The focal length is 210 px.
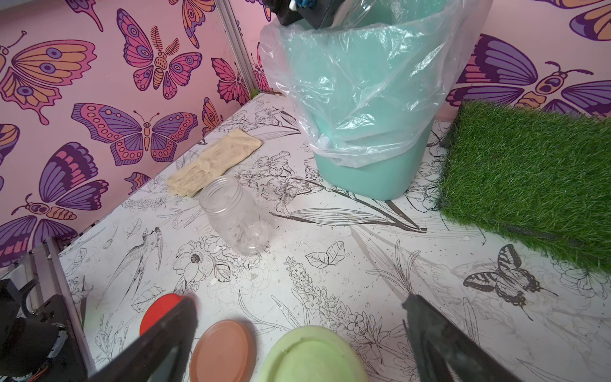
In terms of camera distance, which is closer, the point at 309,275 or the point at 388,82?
the point at 388,82

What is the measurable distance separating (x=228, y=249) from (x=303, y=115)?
0.26 meters

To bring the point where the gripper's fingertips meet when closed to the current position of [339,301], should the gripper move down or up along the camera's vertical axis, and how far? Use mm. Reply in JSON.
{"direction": "down", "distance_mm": 100}

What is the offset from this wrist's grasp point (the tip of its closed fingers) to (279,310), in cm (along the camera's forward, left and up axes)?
(21.6, 3.1, -11.6)

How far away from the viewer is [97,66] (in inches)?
20.13

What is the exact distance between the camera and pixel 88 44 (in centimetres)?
48.9

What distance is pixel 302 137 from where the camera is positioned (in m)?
0.57

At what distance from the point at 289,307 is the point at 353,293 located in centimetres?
9.5

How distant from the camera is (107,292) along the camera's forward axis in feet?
1.31

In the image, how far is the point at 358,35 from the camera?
0.672ft

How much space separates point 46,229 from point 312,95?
730 millimetres

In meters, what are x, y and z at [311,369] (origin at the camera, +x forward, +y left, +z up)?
(0.158, -0.008, -0.125)

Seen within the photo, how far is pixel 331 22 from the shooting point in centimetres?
20.9

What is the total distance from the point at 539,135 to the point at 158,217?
741mm

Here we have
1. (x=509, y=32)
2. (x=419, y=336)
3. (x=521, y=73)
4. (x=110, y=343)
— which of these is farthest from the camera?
(x=521, y=73)

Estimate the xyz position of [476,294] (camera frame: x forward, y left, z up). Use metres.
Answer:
(0.271, -0.223, -0.127)

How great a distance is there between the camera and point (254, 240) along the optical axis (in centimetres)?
35.7

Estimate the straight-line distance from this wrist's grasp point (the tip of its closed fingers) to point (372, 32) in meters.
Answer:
0.22

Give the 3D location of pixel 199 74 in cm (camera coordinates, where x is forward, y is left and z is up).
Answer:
(69.5, 32.6, 33.9)

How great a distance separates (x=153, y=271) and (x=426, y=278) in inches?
18.31

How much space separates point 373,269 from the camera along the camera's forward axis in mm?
318

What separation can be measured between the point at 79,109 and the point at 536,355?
892 millimetres

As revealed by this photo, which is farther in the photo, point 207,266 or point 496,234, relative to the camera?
point 207,266

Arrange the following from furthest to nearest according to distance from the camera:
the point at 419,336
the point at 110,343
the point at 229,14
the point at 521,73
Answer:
the point at 229,14, the point at 521,73, the point at 110,343, the point at 419,336

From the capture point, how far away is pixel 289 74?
0.812 ft

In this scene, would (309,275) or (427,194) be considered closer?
(309,275)

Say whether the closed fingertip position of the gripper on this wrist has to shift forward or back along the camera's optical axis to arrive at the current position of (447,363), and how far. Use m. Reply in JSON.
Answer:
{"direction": "back", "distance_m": 0.023}
